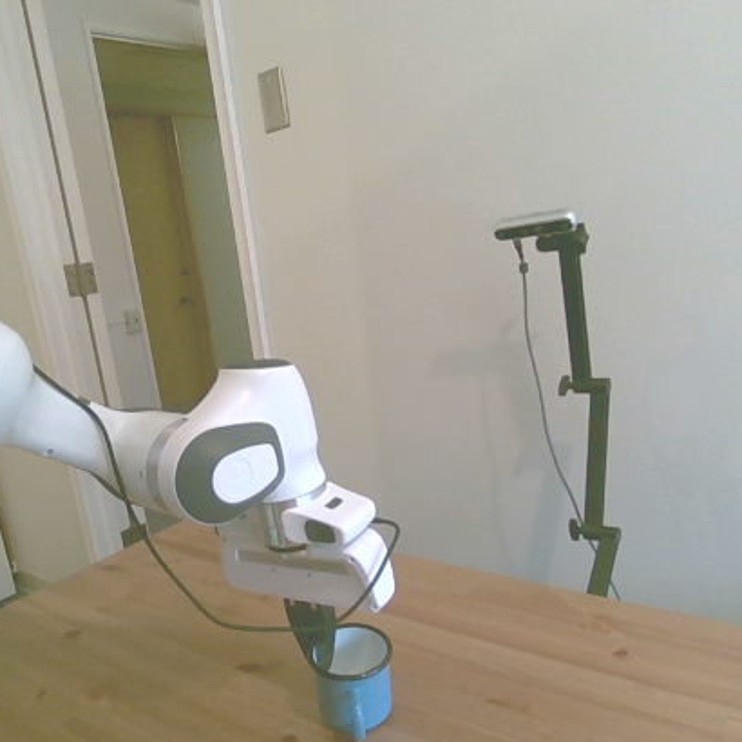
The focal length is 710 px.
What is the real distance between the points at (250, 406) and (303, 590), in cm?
21.2
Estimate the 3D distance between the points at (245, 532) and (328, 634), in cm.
13.9
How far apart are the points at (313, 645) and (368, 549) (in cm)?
15.7
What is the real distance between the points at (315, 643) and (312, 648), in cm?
1.0
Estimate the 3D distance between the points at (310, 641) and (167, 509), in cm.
23.8
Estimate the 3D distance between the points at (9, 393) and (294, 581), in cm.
36.0
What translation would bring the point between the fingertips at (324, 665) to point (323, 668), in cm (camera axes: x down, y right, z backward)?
0.0, -0.2, 1.4
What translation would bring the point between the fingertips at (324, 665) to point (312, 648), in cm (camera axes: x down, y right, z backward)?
-2.2, -1.4, 1.5
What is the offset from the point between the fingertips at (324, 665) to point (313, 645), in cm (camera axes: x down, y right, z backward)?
-2.6, -1.2, 1.4
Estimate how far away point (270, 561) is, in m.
0.740
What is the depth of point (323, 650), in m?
0.753
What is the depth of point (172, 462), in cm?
59.7
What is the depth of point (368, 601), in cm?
68.3
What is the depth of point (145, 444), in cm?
63.7
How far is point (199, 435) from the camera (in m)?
0.600
